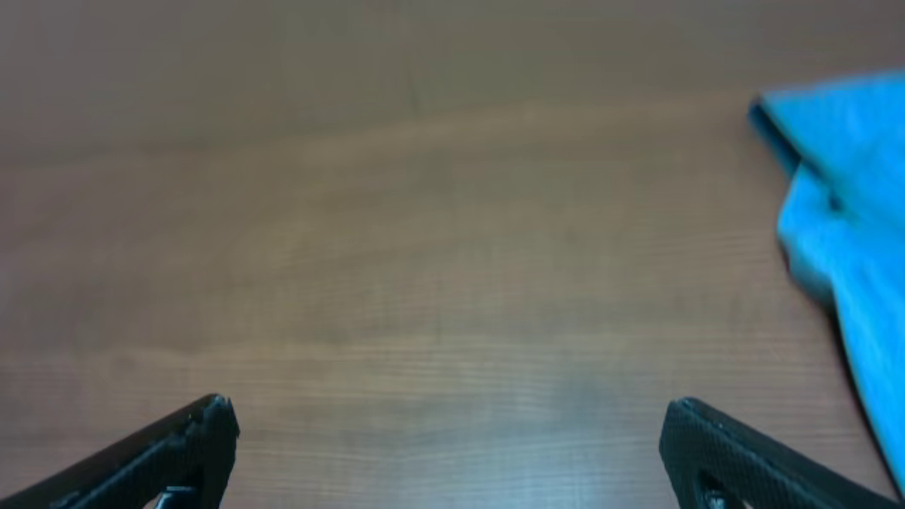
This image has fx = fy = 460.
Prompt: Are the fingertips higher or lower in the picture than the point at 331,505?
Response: higher

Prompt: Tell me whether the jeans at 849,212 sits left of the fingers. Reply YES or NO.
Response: NO

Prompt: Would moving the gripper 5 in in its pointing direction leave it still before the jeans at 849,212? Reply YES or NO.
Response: YES

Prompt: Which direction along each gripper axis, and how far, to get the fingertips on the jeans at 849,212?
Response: right 12.9 in, down 2.1 in, forward 11.2 in

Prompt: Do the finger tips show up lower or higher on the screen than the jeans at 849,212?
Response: lower

